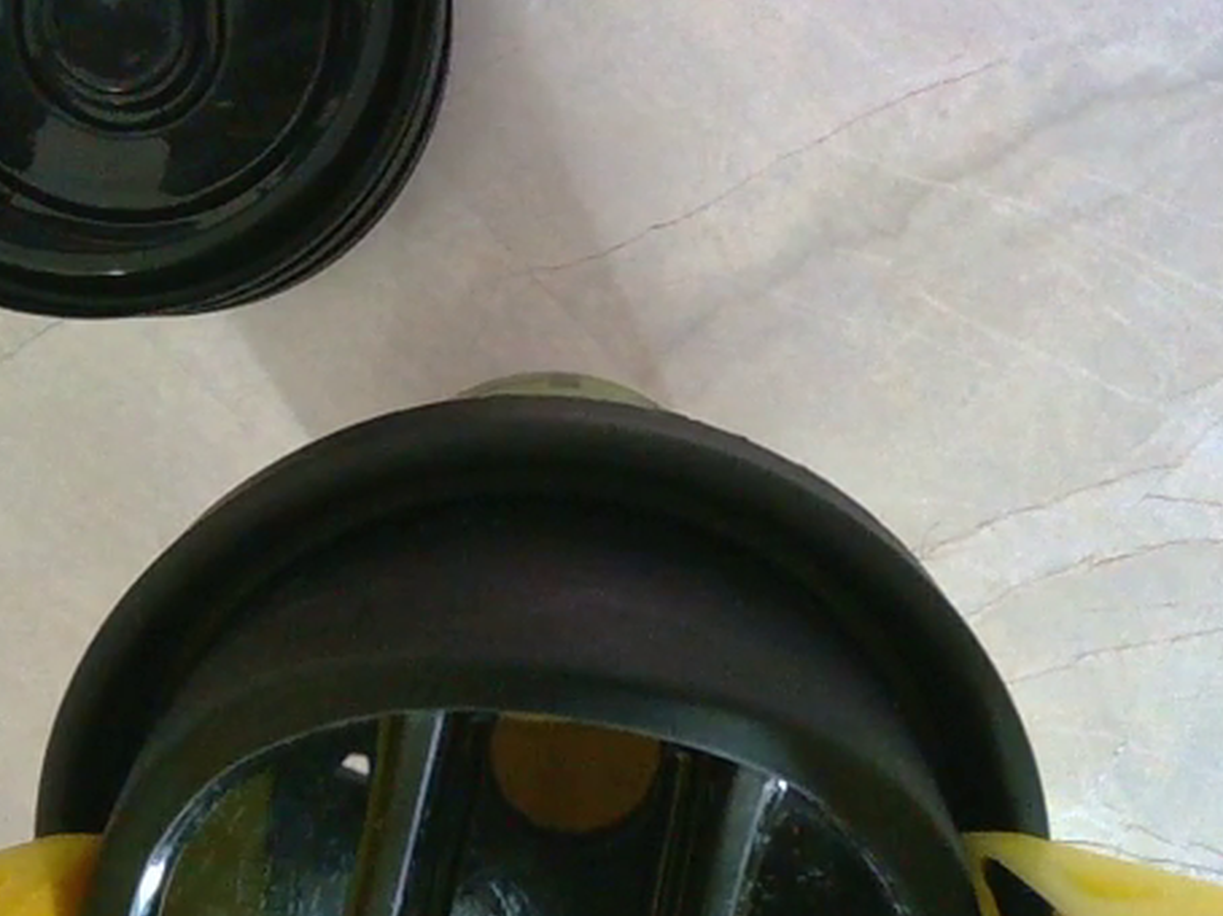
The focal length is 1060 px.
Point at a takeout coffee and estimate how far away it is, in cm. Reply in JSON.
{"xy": [529, 731], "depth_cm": 7.7}
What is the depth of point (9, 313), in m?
0.194
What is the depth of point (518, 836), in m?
0.081
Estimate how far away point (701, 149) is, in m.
0.179
